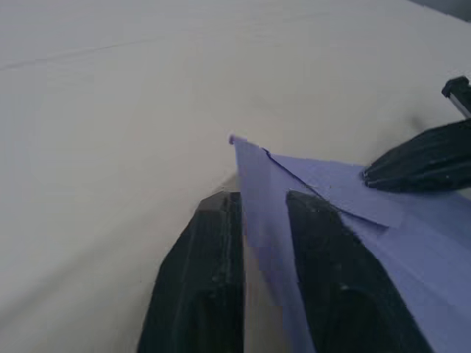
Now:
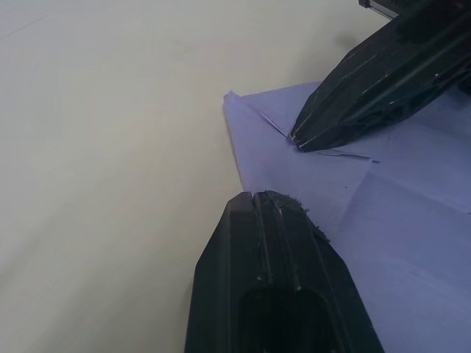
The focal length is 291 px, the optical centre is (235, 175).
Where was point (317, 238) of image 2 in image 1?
on the gripper
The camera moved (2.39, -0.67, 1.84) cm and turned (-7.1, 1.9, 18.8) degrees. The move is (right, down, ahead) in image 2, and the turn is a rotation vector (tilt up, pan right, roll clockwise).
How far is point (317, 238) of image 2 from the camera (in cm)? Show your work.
Match in image 1: it moves with the camera, so can't triangulate
Depth by eye: about 6.7 cm
